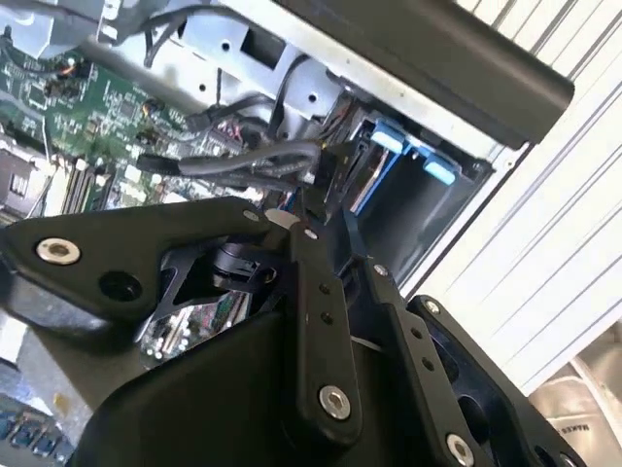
Prompt: Is the spot at pixel (137, 306) nearer to the point the photo was taken from than the spot at pixel (564, 233)?
Options: No | Yes
Response: Yes

Prompt: How far from the camera would you say the spot at pixel (26, 247) is?
Options: 0.065 metres | 0.102 metres
Response: 0.065 metres

Prompt: Determine whether the spot at pixel (449, 30) or the spot at pixel (606, 184) is closer to the camera.
Options: the spot at pixel (606, 184) | the spot at pixel (449, 30)
Response: the spot at pixel (449, 30)

Prompt: Please tell me the depth of the spot at pixel (317, 203) as seen from the camera.
Options: 0.310 metres | 0.098 metres | 0.211 metres | 0.144 metres
Response: 0.144 metres

Prompt: The spot at pixel (77, 344) is how far from the camera?
Options: 0.114 metres | 0.065 metres
Response: 0.065 metres

Prompt: So how far is the spot at pixel (26, 247) from the spot at pixel (449, 30)?
Options: 0.284 metres | 0.169 metres
Response: 0.169 metres

Prompt: How far would I have to move to get from the spot at pixel (564, 233) to the spot at pixel (137, 306) in a straight line?
Options: 0.101 metres | 0.818 metres | 0.203 metres | 0.408 metres
Response: 0.408 metres

Prompt: Find the real distance, not the image one, between the spot at pixel (77, 344) and the spot at pixel (317, 203).
Options: 0.095 metres | 0.578 metres | 0.316 metres | 0.173 metres
Response: 0.095 metres

